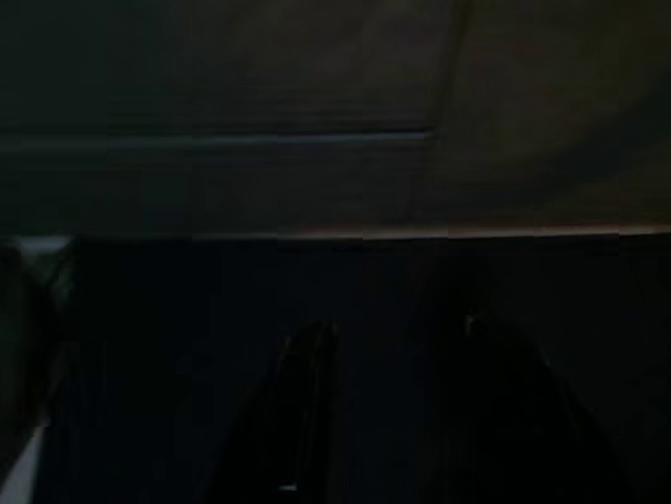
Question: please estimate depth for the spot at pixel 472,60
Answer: Around 29.6 cm.

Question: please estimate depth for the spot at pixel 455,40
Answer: Around 28.1 cm.

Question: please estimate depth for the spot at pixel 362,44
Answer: Around 28.4 cm.

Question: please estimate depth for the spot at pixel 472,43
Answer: Around 28.3 cm.

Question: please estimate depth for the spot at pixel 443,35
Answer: Around 27.8 cm.

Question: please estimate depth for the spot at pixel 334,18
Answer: Around 26.7 cm.

